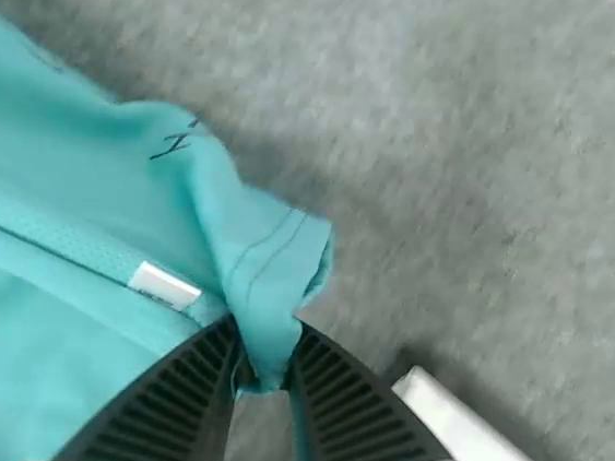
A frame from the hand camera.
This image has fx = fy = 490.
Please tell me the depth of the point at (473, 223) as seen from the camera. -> about 255 mm
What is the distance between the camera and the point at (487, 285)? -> about 259 mm
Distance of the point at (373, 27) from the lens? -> about 234 mm
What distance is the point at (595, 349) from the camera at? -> about 281 mm
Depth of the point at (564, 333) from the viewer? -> about 275 mm
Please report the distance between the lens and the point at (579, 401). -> about 281 mm
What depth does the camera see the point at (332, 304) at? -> about 237 mm
